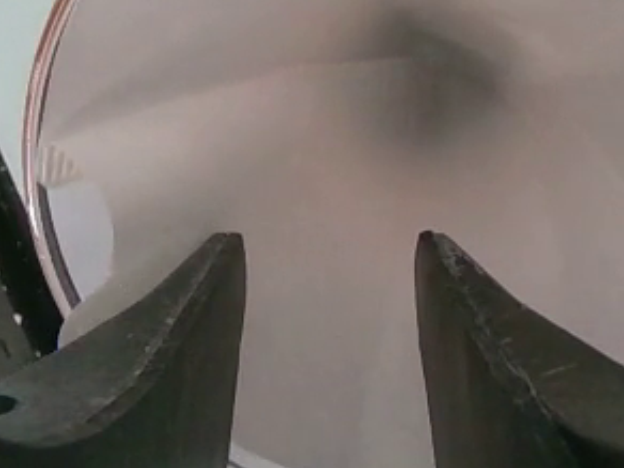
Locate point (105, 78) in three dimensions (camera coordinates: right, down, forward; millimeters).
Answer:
(-29, -22, 119)

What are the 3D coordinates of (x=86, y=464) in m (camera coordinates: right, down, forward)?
(-0.016, 0.016, 0.060)

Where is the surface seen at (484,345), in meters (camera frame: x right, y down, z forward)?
(0.019, 0.012, 0.093)

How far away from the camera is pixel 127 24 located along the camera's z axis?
11.5 centimetres

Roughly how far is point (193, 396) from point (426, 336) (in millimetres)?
45

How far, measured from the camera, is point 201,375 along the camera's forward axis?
0.106 metres

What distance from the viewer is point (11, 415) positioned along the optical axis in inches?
2.89

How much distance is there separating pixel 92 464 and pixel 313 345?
9.3cm

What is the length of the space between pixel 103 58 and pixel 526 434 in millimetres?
79

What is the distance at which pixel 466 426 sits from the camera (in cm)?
9.6

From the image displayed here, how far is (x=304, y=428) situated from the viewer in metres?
0.148

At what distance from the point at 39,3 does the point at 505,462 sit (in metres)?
0.307

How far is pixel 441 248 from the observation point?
0.425 ft

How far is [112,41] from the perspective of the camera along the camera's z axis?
11.5 cm

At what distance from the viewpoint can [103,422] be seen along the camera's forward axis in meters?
0.071

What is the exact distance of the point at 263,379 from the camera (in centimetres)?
14.7
